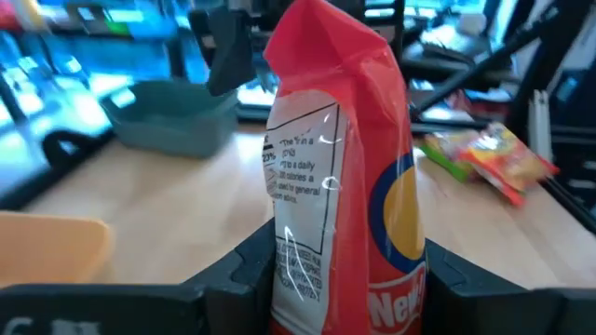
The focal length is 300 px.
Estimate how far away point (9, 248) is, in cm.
26.5
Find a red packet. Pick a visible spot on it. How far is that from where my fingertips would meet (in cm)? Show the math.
Where the fingertips would meet: pixel (328, 223), depth ≈ 11.0 cm
Red packet: pixel (349, 177), depth ≈ 6.5 cm
Ahead = object depth − fingertip depth = 6.5 − 11.0 = -4.5 cm
Right of the fingertips ≈ 0.0 cm
Down from the fingertips ≈ -1.8 cm
Total distance = √(ahead² + right² + down²) = √((-4.5)² + 0.0² + (-1.8)²) = 4.8 cm
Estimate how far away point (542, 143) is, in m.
0.506
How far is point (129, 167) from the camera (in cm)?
45.0
